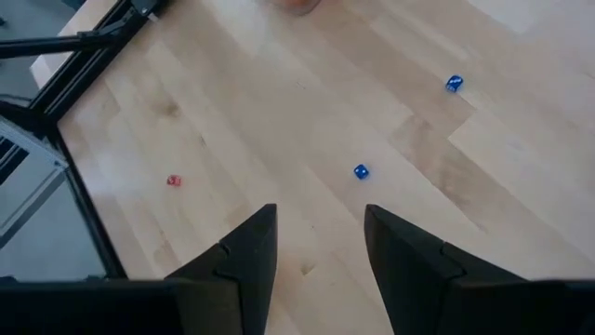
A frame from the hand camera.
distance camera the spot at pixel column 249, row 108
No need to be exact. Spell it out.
forty-five centimetres
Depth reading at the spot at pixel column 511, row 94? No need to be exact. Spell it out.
thirty-three centimetres
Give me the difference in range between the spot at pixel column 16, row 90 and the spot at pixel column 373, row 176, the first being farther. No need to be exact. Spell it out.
twenty-three centimetres
